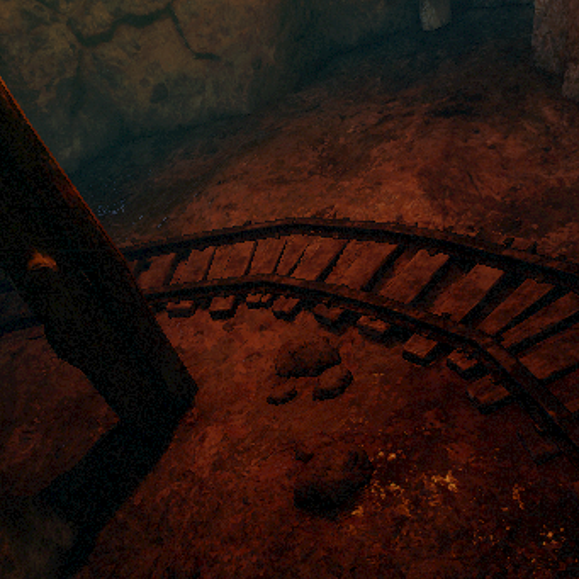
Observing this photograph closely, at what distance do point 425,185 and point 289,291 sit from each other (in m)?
1.43

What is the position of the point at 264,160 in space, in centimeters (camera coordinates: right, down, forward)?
(-29, -127, 590)

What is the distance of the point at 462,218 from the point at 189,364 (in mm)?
2335

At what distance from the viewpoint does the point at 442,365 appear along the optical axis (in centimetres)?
333

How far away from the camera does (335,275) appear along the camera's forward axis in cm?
434

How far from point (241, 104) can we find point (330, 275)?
3.80m

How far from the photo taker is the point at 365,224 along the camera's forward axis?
14.4 feet

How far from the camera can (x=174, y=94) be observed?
24.6 ft

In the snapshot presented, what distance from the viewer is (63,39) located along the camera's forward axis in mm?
7016

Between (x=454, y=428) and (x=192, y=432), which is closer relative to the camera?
(x=454, y=428)

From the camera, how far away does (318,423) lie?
3209mm

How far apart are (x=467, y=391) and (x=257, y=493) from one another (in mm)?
1296

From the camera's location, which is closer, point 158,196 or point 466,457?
point 466,457

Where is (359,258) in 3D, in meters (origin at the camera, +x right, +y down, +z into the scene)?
(0.51, -0.19, 4.24)

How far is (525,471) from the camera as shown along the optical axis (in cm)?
268

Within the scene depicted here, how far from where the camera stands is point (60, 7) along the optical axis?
22.2 ft

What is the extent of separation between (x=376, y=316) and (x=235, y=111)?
464cm

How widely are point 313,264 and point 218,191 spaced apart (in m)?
1.77

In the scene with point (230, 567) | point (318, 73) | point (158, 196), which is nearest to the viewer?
point (230, 567)

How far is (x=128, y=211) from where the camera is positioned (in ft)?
21.5

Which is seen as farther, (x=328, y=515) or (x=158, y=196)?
(x=158, y=196)

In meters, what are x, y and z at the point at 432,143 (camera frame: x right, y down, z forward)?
(1.18, -1.18, 5.05)

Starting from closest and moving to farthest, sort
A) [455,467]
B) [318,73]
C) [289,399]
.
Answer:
[455,467]
[289,399]
[318,73]
